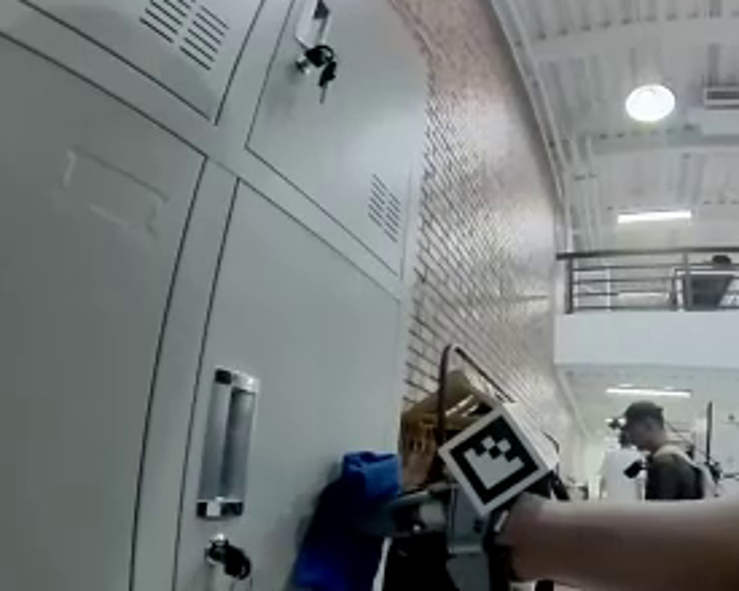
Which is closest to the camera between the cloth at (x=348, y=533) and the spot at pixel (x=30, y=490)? the spot at pixel (x=30, y=490)
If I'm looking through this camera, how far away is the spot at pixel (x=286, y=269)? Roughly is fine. roughly 0.35 m
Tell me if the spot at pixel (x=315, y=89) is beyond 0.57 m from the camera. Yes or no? no
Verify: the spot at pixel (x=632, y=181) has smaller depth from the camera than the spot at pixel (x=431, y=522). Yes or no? no
